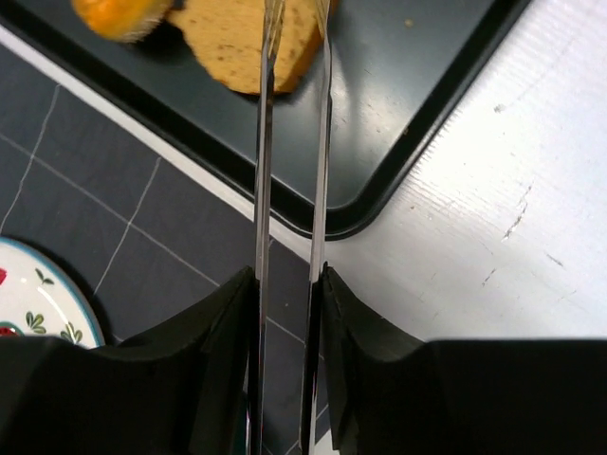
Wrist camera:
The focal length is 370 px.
Tell me the distance from the camera to the spot at (x=25, y=125). A rough figure will do. I'd say 0.28 m.
Between the spot at (x=376, y=274) and the spot at (x=194, y=424), which is further from where the shot was taken? It's the spot at (x=376, y=274).
Of the two, the spot at (x=282, y=400) and the spot at (x=564, y=237), which is closest to the camera? Pretty sure it's the spot at (x=564, y=237).
How far does the camera sit from the spot at (x=525, y=40)? A rough figure will do. It's roughly 0.20 m from the lens.
Estimate the real-world distance between the spot at (x=525, y=40) and the spot at (x=335, y=32). A rough figure will do. My estimate is 0.11 m.
Depth estimate for the spot at (x=335, y=32), please. A rough figure will do. Estimated at 0.22 m.
Please compute the straight-line distance between the spot at (x=194, y=424) and the spot at (x=564, y=237). A rough figure will do. My estimate is 0.23 m.
Judging from the image, how far is the spot at (x=376, y=274) from the spot at (x=25, y=125)? A rough figure will do. Roughly 0.28 m.
